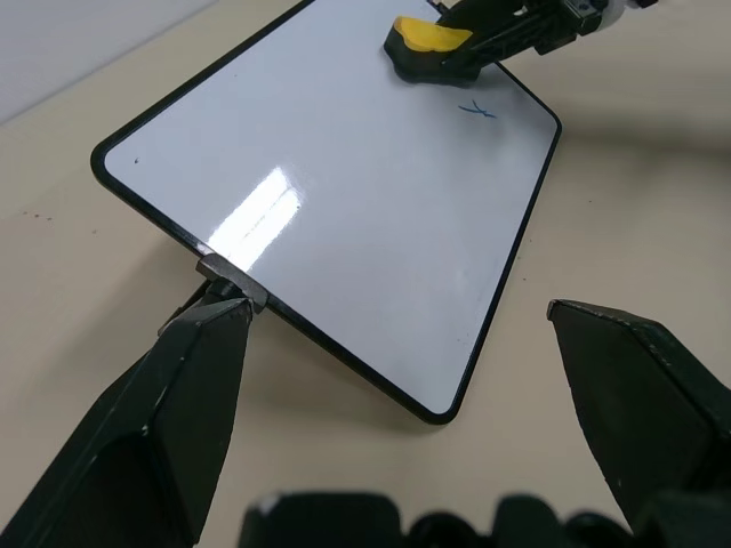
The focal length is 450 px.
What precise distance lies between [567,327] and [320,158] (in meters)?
0.17

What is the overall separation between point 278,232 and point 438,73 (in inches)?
6.82

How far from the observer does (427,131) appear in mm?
279

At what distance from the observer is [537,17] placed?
27.5 centimetres

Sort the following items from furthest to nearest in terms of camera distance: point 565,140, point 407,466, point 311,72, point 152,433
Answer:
point 565,140 → point 311,72 → point 407,466 → point 152,433

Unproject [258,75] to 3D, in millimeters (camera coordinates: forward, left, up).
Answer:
(227, 55, 104)

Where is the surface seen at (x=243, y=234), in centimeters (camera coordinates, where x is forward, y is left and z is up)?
(19.4, 5.3, 1.9)

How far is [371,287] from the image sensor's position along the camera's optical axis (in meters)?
0.22

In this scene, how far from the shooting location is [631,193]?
303 millimetres

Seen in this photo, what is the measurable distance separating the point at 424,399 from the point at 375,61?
8.19 inches

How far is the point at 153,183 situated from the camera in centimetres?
18.1

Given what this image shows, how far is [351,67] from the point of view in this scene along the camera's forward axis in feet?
0.87

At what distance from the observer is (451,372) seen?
218 millimetres

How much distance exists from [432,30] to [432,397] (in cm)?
22.9

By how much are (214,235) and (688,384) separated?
0.554 feet

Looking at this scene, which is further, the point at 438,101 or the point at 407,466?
the point at 438,101

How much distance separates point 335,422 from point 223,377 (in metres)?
0.14

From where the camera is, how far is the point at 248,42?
0.23 m

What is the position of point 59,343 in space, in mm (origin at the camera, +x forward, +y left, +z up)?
(275, 192, -41)

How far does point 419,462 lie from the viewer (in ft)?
0.66

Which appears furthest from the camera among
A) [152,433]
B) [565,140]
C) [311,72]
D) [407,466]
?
[565,140]
